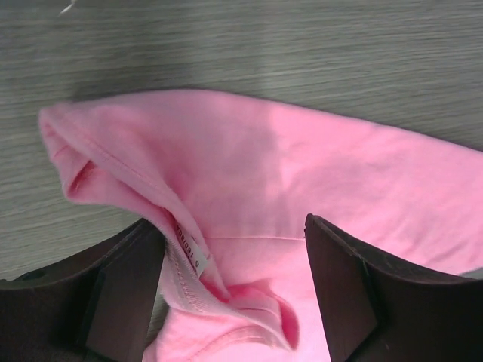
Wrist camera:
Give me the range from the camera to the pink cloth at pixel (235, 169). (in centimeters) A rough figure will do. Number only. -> 18
